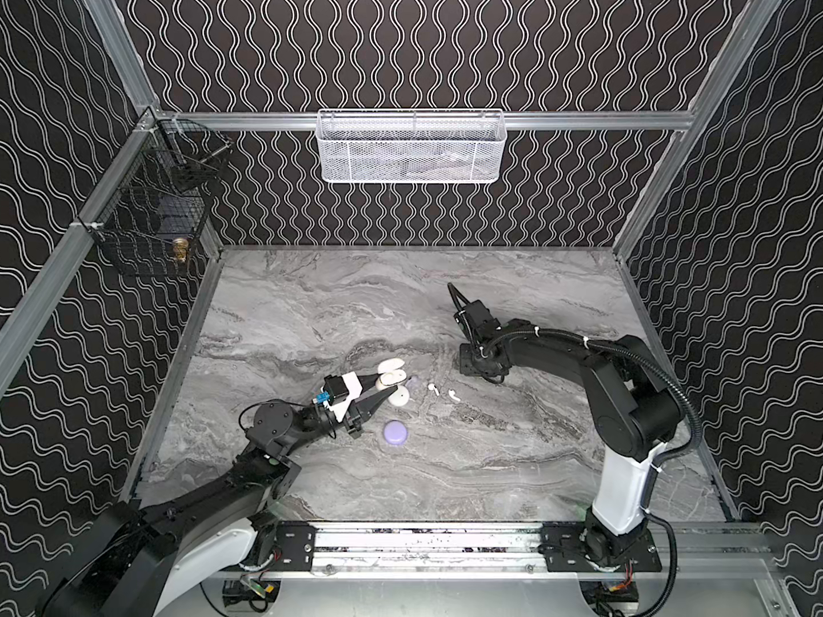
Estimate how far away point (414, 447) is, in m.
0.880
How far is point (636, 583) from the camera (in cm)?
73.9
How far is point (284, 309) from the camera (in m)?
1.096
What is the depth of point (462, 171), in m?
0.916
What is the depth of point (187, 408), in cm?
93.1
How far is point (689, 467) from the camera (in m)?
0.856
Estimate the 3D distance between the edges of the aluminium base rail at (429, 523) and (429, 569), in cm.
7.3
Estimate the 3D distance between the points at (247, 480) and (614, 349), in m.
0.528
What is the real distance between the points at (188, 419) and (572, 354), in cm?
78.5
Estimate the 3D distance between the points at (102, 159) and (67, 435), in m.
0.491
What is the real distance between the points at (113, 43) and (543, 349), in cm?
95.3
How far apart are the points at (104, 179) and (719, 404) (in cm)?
128.6
